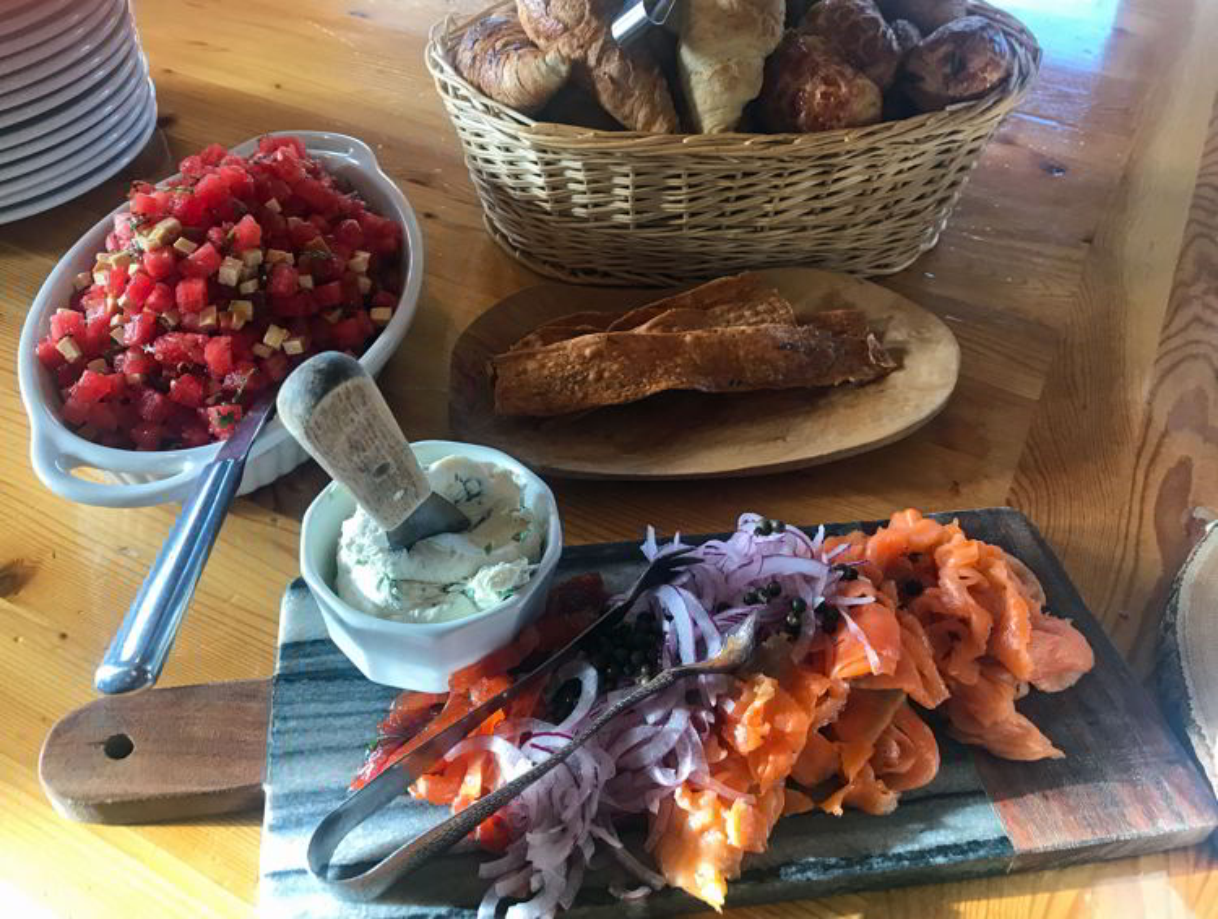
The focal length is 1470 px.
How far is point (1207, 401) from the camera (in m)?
0.821
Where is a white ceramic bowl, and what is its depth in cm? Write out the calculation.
Pixel: (185, 463)
Endpoints: (39, 476), (403, 197)
Span in pixels = √((403 - 39)² + (476 - 197)²) = 459 px
True span ≈ 22.3 cm
Depth = focal length × true span / span in pixels = 1470 × 22.3 / 459 = 71.4 cm
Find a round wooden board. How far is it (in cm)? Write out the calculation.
Pixel: (712, 414)
Endpoints: (449, 409), (955, 380)
Span in pixels = √((955 - 449)² + (409 - 380)²) = 507 px
True span ≈ 26.6 cm
Depth = focal length × true span / span in pixels = 1470 × 26.6 / 507 = 77.1 cm
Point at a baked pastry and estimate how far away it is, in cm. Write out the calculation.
Pixel: (686, 353)
Endpoints: (491, 369), (871, 333)
Span in pixels = √((871 - 491)² + (369 - 333)²) = 382 px
True span ≈ 19.8 cm
Depth = focal length × true span / span in pixels = 1470 × 19.8 / 382 = 76.2 cm
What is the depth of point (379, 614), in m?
0.620
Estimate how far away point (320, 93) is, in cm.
104.0
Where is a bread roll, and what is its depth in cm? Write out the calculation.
Pixel: (814, 90)
Endpoints: (765, 73), (881, 109)
Span in pixels = √((881 - 765)² + (109 - 73)²) = 121 px
True span ≈ 6.4 cm
Depth = focal length × true span / span in pixels = 1470 × 6.4 / 121 = 77.8 cm
